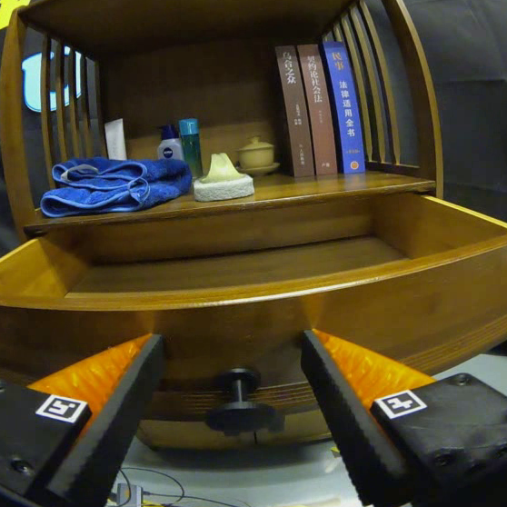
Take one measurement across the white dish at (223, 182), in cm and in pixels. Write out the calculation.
Real size ≈ 6.1 cm
Opposite edges: (197, 179), (246, 174)
Apparent size = sqrt((246 - 197)^2 + (179 - 174)^2) = 49 px
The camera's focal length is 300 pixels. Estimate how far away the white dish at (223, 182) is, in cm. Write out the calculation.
Distance = focal length * real size / apparent size = 300 * 6.1 / 49 = 37.3 cm
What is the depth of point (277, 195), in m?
0.338
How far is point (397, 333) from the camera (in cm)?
14.2
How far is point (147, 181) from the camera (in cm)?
37.5
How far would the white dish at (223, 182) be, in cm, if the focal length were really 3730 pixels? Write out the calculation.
Distance = focal length * real size / apparent size = 3730 * 6.1 / 49 = 464.3 cm
